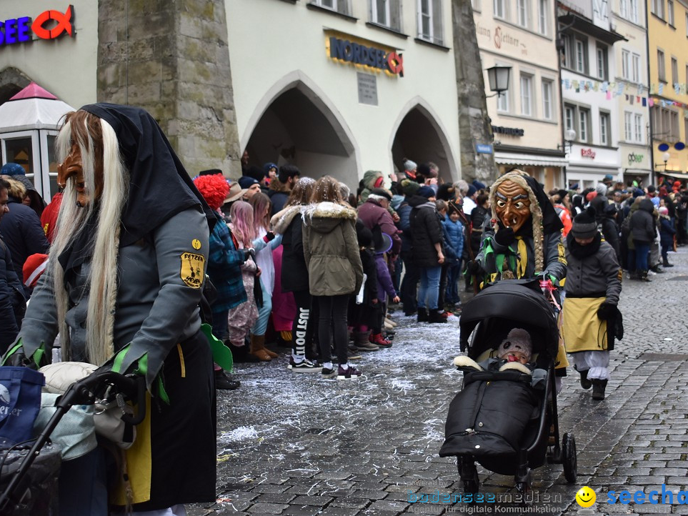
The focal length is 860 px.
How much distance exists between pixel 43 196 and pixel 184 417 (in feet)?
29.6

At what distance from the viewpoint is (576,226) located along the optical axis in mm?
7383

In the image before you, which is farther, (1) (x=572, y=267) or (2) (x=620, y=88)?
(2) (x=620, y=88)

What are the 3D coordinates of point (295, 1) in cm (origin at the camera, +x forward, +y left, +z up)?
(1518, 86, 453)

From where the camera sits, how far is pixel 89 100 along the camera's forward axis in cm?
1298

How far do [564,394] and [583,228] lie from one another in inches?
57.7

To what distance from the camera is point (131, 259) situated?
3.06 m

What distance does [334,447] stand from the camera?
5.92 meters

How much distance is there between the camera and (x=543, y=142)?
2899 centimetres

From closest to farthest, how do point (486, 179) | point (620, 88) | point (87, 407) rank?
1. point (87, 407)
2. point (486, 179)
3. point (620, 88)

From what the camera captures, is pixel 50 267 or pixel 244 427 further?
pixel 244 427

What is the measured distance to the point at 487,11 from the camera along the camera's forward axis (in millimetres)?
25132

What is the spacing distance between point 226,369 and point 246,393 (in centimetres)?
428

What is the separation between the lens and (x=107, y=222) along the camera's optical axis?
3.02 meters

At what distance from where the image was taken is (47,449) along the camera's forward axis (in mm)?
2559

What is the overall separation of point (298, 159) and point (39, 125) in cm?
772

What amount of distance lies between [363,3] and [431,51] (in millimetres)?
3068

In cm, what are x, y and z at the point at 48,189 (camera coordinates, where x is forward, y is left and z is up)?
(1127, 387, 89)

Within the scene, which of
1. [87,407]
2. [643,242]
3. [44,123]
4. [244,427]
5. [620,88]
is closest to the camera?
[87,407]

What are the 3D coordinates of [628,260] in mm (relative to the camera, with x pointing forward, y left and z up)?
(19211, -6401, -56)

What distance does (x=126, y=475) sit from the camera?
297 centimetres

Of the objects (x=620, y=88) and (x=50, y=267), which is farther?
(x=620, y=88)

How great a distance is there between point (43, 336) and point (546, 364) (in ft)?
9.45
